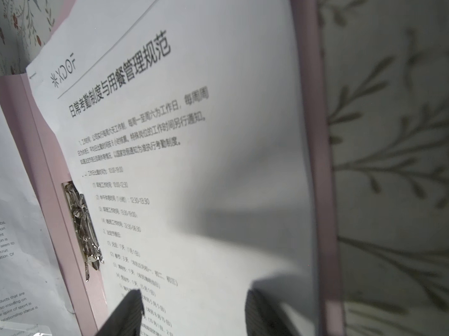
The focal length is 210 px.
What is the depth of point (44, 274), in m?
0.227
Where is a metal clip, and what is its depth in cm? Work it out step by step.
Position in the image: (82, 225)
Edge pixels: (73, 183), (94, 269)
Size in pixels = √((94 − 73)² + (269 − 183)²) = 89 px
Actual size ≈ 8.9 cm
Distance from the camera = focal length × actual size / size in pixels = 210 × 8.9 / 89 = 21.0 cm
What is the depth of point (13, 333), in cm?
21.5
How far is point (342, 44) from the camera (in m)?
0.053
